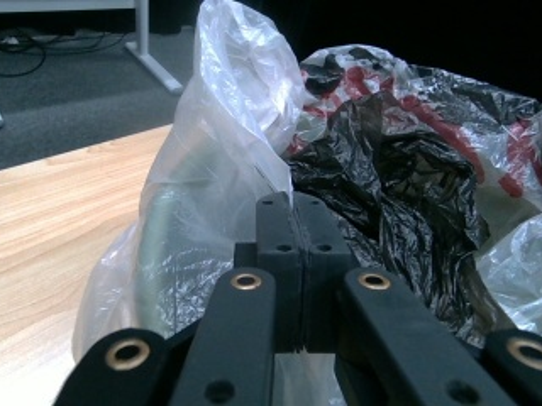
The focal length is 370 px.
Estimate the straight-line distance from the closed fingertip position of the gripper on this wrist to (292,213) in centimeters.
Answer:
1.1

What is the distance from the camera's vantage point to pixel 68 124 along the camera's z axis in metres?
1.34

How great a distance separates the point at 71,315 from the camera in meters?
0.29

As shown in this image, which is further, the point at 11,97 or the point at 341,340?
the point at 11,97

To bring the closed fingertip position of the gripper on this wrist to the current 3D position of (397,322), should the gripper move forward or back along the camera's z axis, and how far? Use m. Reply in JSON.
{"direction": "back", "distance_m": 0.050}

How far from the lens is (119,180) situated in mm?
400

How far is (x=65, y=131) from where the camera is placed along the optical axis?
4.314 feet

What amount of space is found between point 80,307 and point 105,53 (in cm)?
180.8

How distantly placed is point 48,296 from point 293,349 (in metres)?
0.29

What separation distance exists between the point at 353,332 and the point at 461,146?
156 mm

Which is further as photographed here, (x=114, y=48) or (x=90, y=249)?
(x=114, y=48)

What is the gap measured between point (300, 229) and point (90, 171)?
37.1 centimetres

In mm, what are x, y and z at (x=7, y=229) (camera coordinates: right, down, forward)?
(-245, 24, 324)

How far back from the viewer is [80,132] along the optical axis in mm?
1330

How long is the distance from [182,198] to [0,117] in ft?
4.85

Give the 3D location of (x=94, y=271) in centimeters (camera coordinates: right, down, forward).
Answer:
(-15.4, 5.9, 30.8)

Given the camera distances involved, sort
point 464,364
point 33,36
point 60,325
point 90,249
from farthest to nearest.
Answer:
point 33,36, point 90,249, point 60,325, point 464,364

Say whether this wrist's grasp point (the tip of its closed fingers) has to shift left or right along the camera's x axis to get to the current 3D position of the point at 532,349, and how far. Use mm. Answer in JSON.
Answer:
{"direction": "right", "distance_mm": 36}

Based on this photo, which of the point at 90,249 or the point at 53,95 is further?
the point at 53,95

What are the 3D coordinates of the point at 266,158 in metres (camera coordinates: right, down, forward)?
(-0.002, -0.016, 0.130)

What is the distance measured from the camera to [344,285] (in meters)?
0.07

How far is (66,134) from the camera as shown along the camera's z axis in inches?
51.28

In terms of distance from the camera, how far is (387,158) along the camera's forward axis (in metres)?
0.20

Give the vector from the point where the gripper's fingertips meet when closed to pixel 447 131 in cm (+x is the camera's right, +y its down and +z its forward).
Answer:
(8.7, -4.4, 8.2)

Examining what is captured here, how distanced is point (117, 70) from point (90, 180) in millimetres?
1512

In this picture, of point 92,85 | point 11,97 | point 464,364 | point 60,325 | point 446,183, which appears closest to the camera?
point 464,364

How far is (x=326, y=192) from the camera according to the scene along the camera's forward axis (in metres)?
0.20
